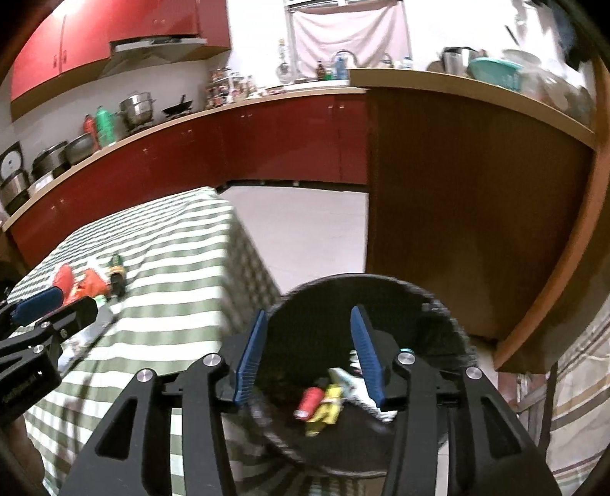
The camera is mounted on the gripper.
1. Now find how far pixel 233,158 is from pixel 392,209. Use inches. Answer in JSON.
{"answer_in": 69.6}
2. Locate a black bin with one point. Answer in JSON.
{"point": [451, 324]}
